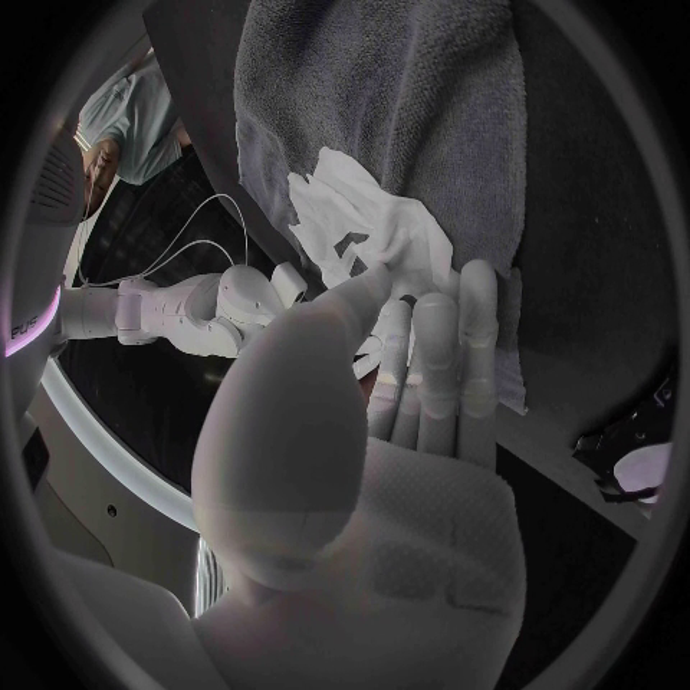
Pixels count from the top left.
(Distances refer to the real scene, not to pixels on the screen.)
Q1. Distance from pixel (442,213) to pixel (286,224)? A rough figure will do.
A1. 21 cm.

Q2. Pixel (213,158) — depth? A rough figure will do.
A2. 21 cm.

Q3. Which one's further back, pixel (440,281) or pixel (442,213)?
A3. Pixel (440,281).

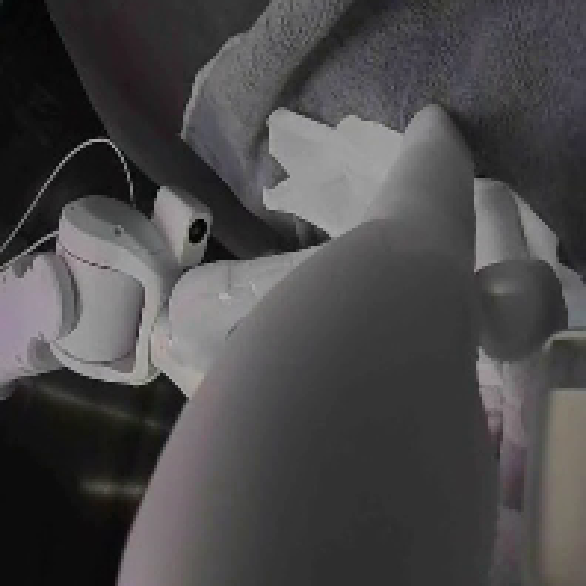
Q4. Distance from pixel (392,108) to pixel (569,244)? A rough figure will do.
A4. 7 cm.

Q5. Pixel (149,19) — depth? A rough figure will do.
A5. 20 cm.

Q6. Which one's further back, pixel (205,72) or pixel (182,16)?
A6. Pixel (205,72).

